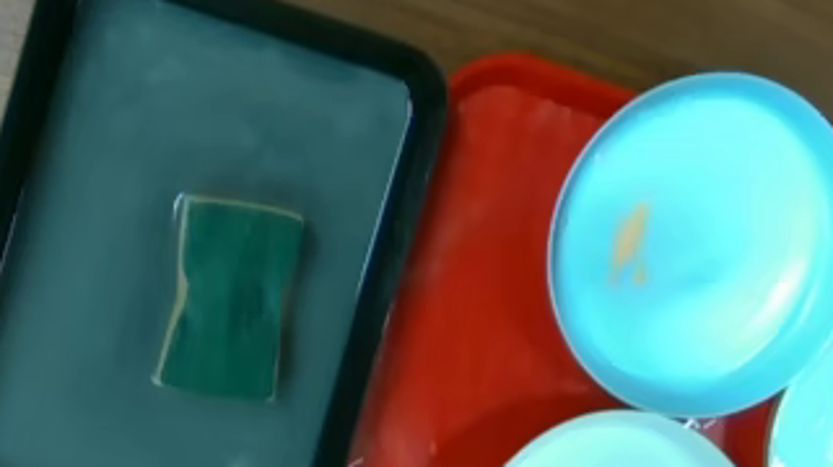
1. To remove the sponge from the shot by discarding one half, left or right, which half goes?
Left.
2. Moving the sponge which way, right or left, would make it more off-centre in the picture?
Left.
